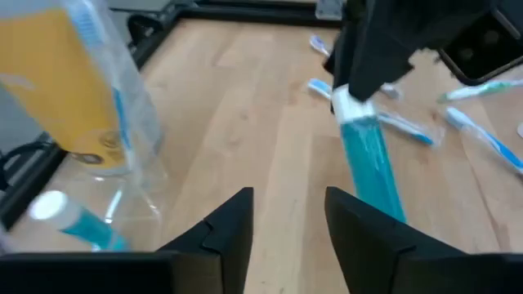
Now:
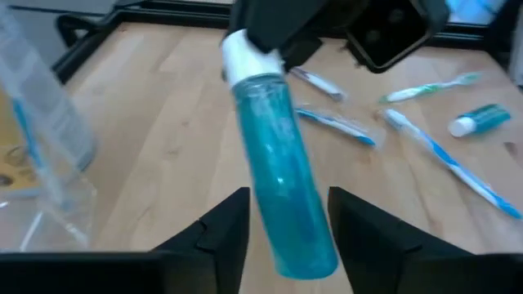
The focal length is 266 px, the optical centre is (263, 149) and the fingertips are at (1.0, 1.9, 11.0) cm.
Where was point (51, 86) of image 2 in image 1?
[135, 79]
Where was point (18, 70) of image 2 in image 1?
[118, 64]
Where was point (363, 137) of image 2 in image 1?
[420, 135]
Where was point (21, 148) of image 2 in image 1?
[114, 132]
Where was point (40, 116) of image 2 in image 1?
[129, 105]
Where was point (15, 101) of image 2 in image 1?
[116, 90]
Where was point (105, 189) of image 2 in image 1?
[173, 173]
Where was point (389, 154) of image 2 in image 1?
[449, 154]
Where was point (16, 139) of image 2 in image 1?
[111, 123]
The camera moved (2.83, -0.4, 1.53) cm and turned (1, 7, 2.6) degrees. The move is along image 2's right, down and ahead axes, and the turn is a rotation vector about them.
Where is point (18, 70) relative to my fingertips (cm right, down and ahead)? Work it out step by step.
Same point in image 1: (118, 64)
Lens distortion: small
Without the rotation = (118, 64) rotated by (-1, -7, -2.6) degrees = (70, 70)
Shift in x = 70 - 18 = 52 px
Pixels from centre = 70 - 263 = -193 px
Depth = (focal length * move right - pixels from centre * move ahead) / shift = (266 * 2.83 - (-193) * 1.53) / 52 = (752.78 - (-295.29)) / 52 = 1048.07 / 52 = 20.2 cm
Right of the camera: about -18.9 cm
Down from the camera: about -6.1 cm
Offset = (right, down, depth) - fingertips = (-18.9, -6.1, 20.2) - (1.0, 1.9, 11.0) = (-19.9, -8.0, 9.2) cm
If I closed now, would that point be between the fingertips? no
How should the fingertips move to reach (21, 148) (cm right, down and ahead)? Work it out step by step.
Same point in image 1: (114, 132)
Lens distortion: small
Without the rotation = (114, 132) rotated by (-1, -7, -2.6) degrees = (67, 144)
Shift in x = 67 - 21 = 46 px
Pixels from centre = 67 - 263 = -196 px
Depth = (focal length * move right - pixels from centre * move ahead) / shift = (266 * 2.83 - (-196) * 1.53) / 46 = (752.78 - (-299.88)) / 46 = 1052.66 / 46 = 22.9 cm
Right of the camera: about -21.2 cm
Down from the camera: about -0.1 cm
Offset = (right, down, depth) - fingertips = (-21.2, -0.1, 22.9) - (1.0, 1.9, 11.0) = (-22.2, -2.0, 11.9) cm
If I closed now, would that point be between the fingertips? no
